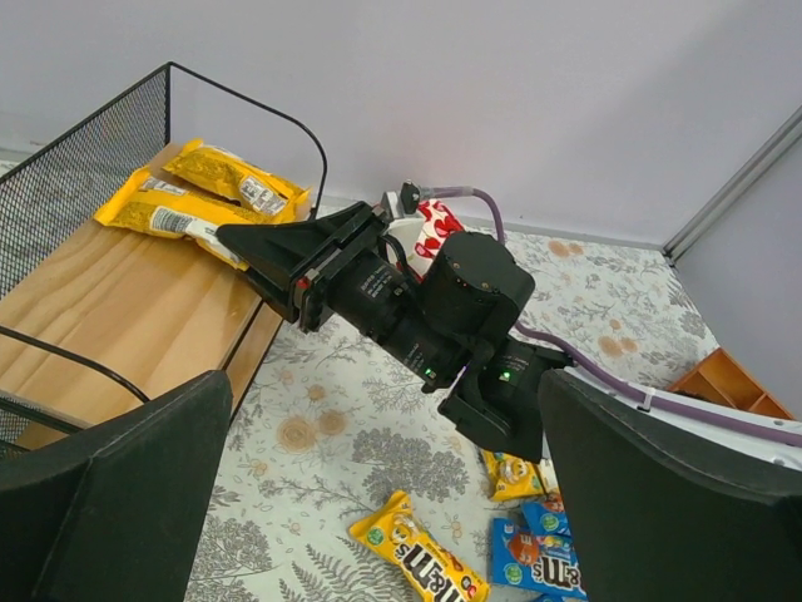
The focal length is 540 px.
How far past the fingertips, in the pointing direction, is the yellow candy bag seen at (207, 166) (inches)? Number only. 12.4
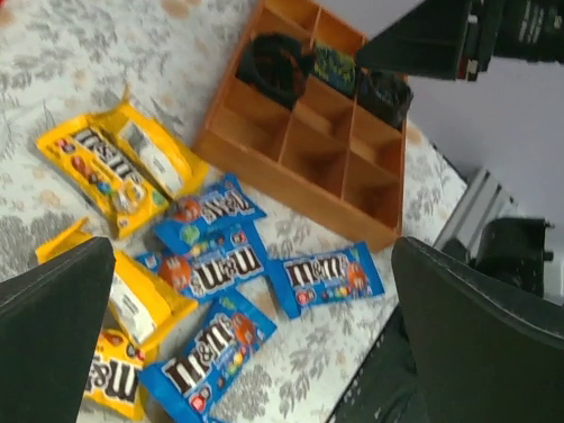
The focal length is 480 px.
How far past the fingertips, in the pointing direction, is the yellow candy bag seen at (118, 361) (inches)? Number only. 1.9
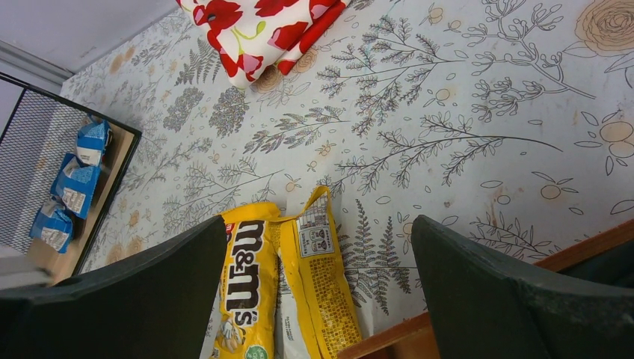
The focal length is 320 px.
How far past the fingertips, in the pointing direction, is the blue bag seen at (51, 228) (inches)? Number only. 5.3
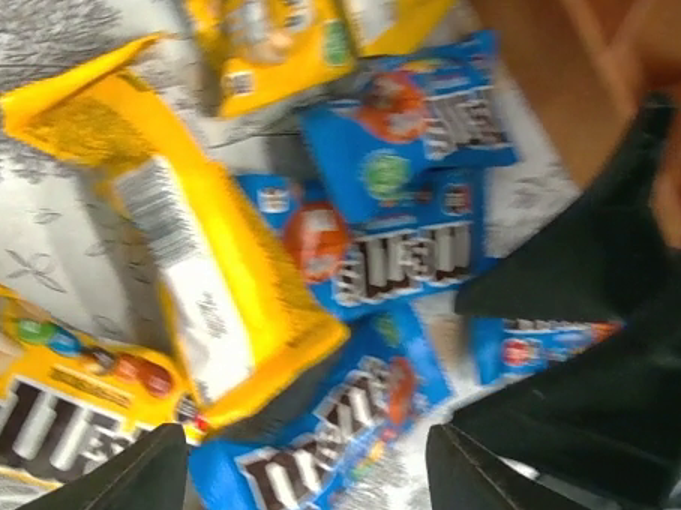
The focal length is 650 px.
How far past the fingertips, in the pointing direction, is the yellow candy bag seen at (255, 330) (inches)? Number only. 2.5
